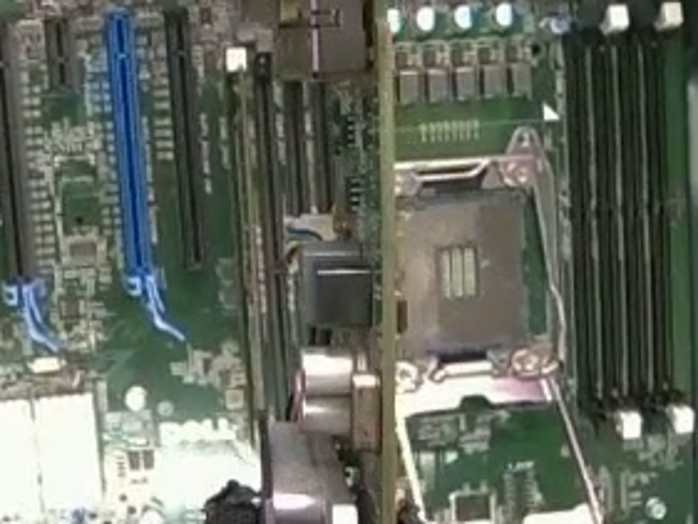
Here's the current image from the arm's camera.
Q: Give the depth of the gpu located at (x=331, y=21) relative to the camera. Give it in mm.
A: 128 millimeters.
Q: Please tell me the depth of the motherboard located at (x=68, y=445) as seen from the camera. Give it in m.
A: 0.34 meters.
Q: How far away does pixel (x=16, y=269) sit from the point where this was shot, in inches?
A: 13 inches.
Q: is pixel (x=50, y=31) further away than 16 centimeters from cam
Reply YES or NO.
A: YES.
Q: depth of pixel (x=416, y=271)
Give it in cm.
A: 36 centimeters.
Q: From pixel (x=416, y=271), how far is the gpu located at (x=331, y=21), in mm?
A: 237 millimeters.
